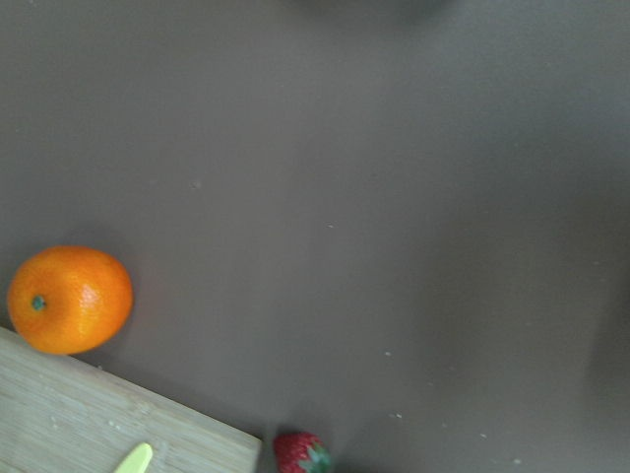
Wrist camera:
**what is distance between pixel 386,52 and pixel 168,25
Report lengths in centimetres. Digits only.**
15.9

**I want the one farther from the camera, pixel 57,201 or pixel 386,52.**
pixel 57,201

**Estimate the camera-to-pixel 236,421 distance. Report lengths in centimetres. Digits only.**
31.5

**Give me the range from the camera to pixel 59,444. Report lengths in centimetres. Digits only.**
32.3

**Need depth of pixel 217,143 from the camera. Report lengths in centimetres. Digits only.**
32.0

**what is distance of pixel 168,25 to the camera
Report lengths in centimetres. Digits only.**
32.8

